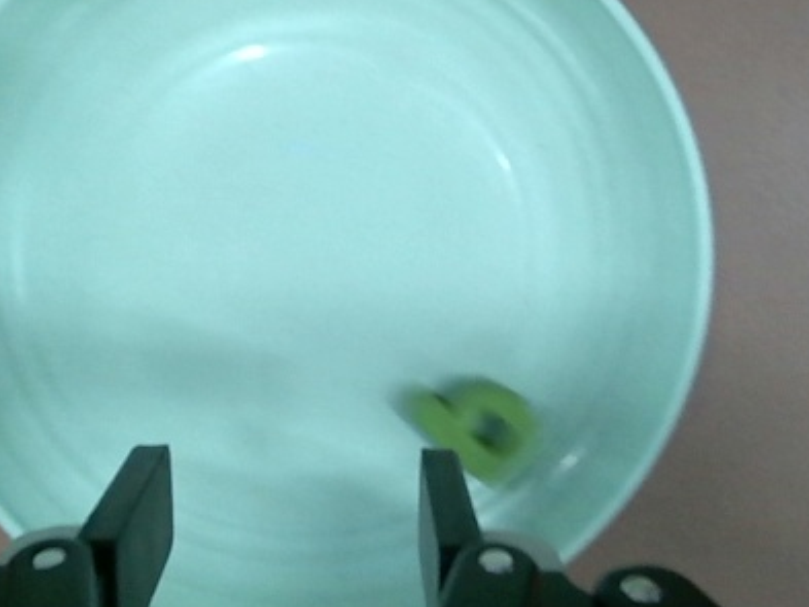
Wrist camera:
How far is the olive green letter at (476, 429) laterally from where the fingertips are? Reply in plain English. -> Best guess: 45 millimeters right.
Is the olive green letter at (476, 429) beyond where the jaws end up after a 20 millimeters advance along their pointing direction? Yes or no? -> yes
